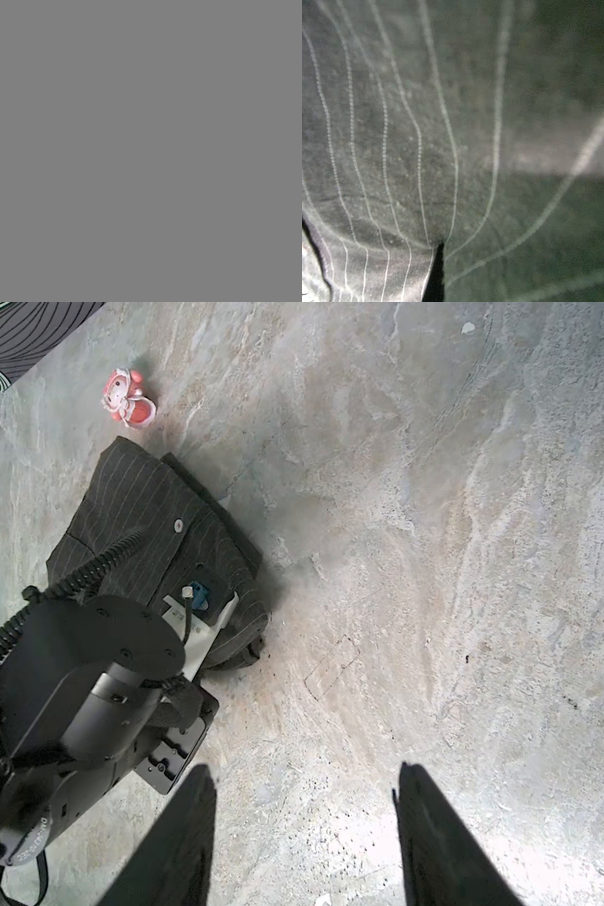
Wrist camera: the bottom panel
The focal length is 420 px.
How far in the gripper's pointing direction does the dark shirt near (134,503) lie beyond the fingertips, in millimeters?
314 mm

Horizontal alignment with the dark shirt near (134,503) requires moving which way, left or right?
left

